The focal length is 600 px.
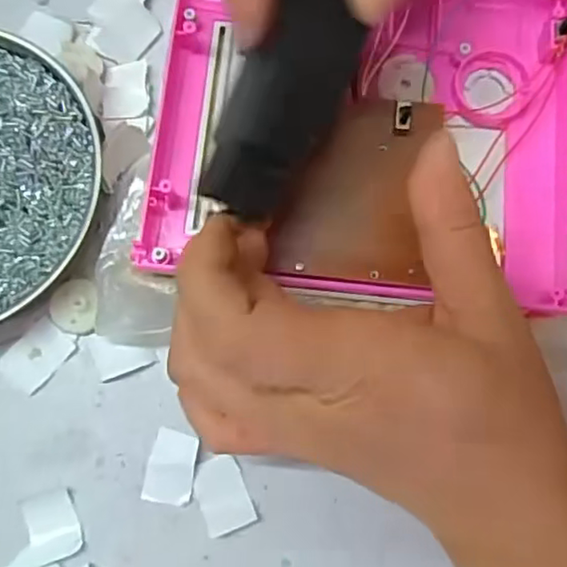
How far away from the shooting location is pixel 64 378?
25.8cm

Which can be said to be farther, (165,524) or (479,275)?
(165,524)

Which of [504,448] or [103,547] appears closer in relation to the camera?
[504,448]

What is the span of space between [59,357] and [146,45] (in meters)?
0.15

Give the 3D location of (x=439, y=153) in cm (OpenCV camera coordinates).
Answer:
(4.4, -3.8, 17.1)

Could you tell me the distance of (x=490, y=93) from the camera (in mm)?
254

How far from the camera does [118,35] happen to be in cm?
28.0

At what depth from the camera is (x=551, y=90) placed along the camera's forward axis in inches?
9.29

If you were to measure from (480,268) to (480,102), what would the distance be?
110 millimetres

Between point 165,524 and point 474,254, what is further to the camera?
point 165,524

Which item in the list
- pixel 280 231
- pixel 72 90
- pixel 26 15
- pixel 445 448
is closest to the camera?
pixel 445 448

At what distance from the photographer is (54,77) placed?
259mm

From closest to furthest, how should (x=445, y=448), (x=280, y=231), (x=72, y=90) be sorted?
(x=445, y=448)
(x=280, y=231)
(x=72, y=90)

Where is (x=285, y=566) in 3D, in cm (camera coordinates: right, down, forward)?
(0.1, 11.3, 24.9)

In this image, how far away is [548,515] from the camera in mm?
177

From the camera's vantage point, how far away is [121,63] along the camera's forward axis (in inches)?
11.14

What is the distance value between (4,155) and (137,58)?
0.08 m

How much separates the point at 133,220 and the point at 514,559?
0.576 feet

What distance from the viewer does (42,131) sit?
0.842 ft

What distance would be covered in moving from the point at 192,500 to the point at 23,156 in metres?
0.16

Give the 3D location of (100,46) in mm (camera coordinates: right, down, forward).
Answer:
(-87, -114, 279)

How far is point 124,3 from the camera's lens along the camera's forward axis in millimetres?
279

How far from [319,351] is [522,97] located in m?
0.15
